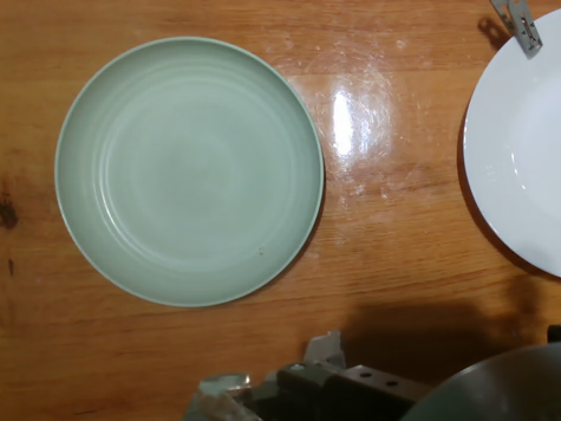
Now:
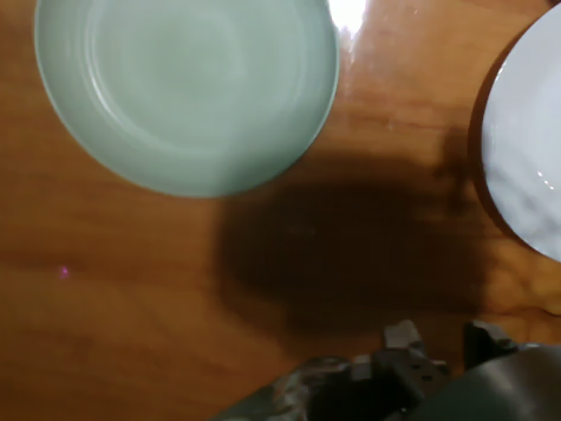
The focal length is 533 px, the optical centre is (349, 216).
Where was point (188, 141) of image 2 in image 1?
[207, 254]
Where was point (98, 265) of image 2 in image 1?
[143, 397]
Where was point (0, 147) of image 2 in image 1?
[40, 302]
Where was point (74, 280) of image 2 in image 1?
[123, 418]
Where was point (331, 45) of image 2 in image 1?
[315, 135]
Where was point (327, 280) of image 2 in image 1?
[367, 360]
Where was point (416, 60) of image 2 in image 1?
[396, 131]
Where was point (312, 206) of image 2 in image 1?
[334, 288]
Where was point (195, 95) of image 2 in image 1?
[206, 211]
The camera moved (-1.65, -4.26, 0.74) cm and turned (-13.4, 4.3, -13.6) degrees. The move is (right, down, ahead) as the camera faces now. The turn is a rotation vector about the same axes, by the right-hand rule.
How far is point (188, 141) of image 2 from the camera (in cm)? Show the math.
Same point in image 1: (207, 254)
Lens distortion: small
Corrected for the turn = (207, 254) rotated by (13.4, -4.3, 13.6) degrees = (170, 88)
Parallax in y = 88 − 141 = -53 px
Pixels from centre = 88 − 216 = -128 px
Depth = (focal length × move down − pixels from centre × move ahead) ÷ parallax = (533 × (-4.26) − (-128) × 0.74) ÷ (-53) = (-2270.58 − (-94.72)) ÷ (-53) = -2175.86 ÷ (-53) = 41.1 cm
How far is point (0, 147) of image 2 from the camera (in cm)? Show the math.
Same point in image 1: (40, 302)
Lens distortion: small
Corrected for the turn = (40, 302) rotated by (13.4, -4.3, 13.6) degrees = (-15, 95)
Parallax in y = 95 − 147 = -52 px
Pixels from centre = 95 − 216 = -121 px
Depth = (focal length × move down − pixels from centre × move ahead) ÷ parallax = (533 × (-4.26) − (-121) × 0.74) ÷ (-52) = (-2270.58 − (-89.54)) ÷ (-52) = -2181.04 ÷ (-52) = 41.9 cm
